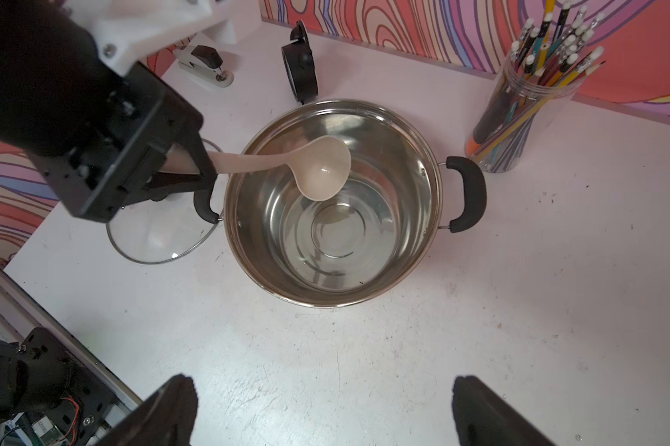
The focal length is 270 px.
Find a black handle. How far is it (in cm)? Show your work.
Pixel: (468, 168)
Endpoints: (465, 157), (468, 228)
Span in pixels = sqrt((468 - 465)**2 + (228 - 157)**2) = 71 px
Real span ~ 7.6 cm
Depth = focal length * real span / span in pixels = 270 * 7.6 / 71 = 28.9 cm
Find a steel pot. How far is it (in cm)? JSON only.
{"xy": [327, 253], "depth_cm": 42.9}
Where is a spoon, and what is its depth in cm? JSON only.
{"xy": [319, 162], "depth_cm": 40.1}
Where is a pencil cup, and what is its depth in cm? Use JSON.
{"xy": [524, 107], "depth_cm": 32.1}
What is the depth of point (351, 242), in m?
0.430
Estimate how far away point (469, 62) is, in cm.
51.5
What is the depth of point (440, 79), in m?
0.509
